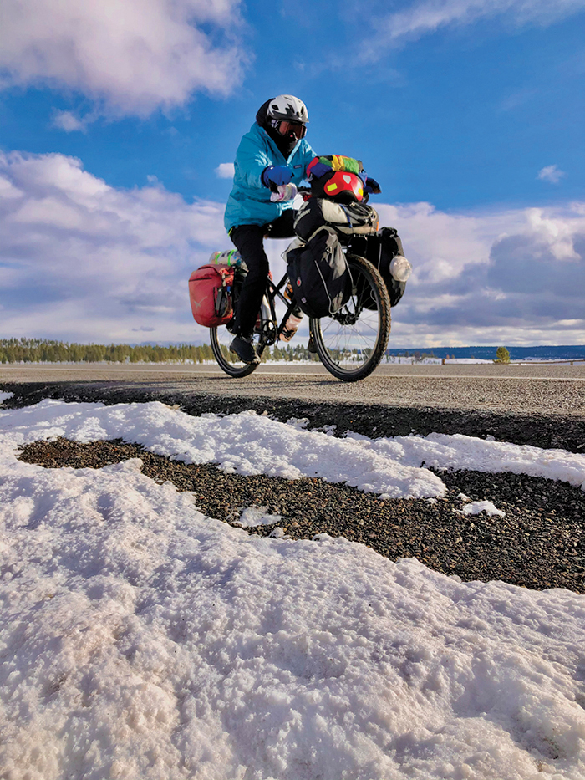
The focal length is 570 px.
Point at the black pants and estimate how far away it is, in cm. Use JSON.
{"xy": [256, 265], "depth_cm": 316.9}
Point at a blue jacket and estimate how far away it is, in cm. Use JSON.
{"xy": [250, 183], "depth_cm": 293.1}
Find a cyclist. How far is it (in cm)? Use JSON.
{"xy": [256, 207], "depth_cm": 318.9}
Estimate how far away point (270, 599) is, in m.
1.318
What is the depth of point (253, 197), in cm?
316.5
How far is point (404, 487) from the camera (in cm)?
177.4
